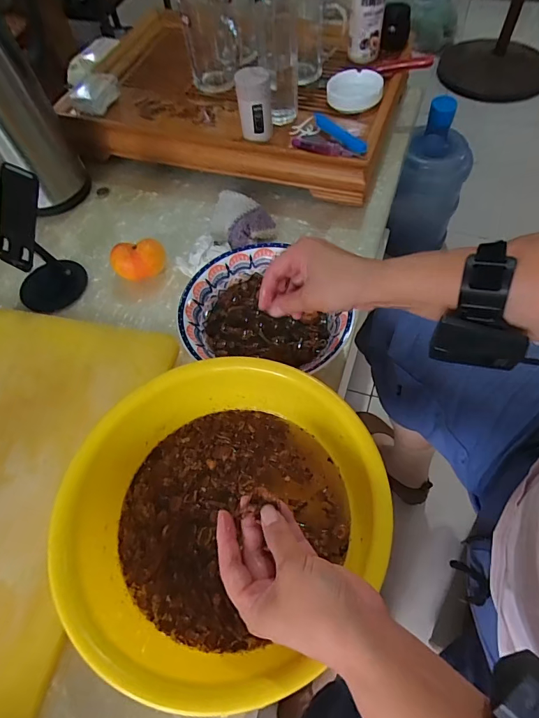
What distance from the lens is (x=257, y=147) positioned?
634 mm

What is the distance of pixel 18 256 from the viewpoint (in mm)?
544

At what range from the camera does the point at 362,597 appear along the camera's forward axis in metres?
0.241

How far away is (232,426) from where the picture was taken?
43.7cm

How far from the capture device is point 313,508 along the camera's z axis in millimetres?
386

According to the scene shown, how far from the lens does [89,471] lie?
14.38 inches

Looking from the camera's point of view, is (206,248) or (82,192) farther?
(82,192)

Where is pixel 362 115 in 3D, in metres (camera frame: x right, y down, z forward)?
(0.151, -0.385, 0.661)

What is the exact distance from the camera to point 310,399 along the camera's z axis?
38.2 centimetres

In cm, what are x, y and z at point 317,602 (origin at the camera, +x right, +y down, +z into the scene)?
(3.0, 15.0, 23.2)

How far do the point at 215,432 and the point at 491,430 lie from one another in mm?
324

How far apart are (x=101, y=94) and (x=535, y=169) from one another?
4.484 ft

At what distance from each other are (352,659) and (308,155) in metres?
0.618

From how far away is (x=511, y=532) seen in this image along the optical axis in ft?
1.085

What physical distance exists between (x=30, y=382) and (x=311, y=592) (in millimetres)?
434

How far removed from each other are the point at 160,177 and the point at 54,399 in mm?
444

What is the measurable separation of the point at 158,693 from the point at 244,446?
0.710ft

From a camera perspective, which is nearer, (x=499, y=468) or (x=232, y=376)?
(x=232, y=376)

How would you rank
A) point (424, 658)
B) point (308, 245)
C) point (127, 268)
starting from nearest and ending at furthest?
point (424, 658)
point (308, 245)
point (127, 268)

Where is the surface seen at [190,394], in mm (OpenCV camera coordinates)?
(-80, 39, 415)

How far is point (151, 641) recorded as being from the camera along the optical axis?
322 mm

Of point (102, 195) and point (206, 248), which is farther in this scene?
point (102, 195)

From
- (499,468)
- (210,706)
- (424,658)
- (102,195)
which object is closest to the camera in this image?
(424,658)
